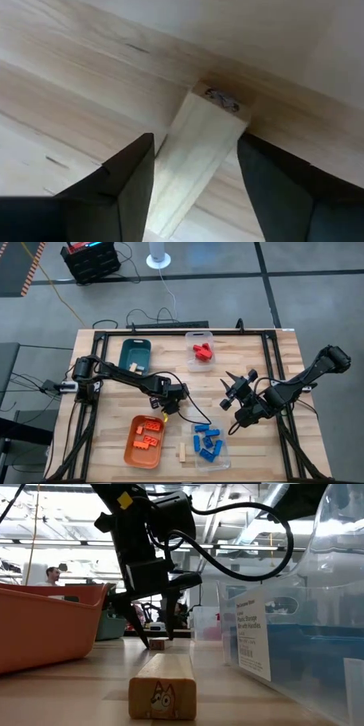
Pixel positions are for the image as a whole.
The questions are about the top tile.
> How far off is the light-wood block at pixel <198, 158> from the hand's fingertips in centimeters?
1.0 cm
